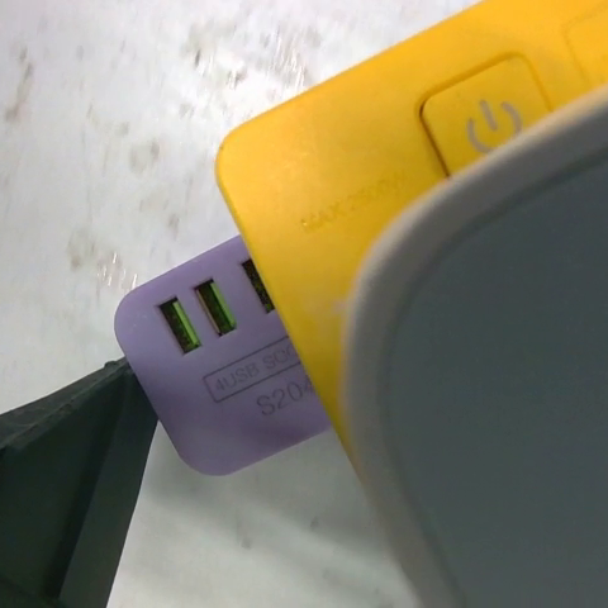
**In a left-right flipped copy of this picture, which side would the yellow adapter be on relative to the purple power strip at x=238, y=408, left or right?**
left

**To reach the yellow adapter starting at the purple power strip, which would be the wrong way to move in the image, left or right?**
left

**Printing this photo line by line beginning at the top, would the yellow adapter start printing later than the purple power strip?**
no

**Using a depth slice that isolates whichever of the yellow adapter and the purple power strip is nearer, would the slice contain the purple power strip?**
no

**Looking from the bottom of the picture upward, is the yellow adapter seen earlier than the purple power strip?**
no

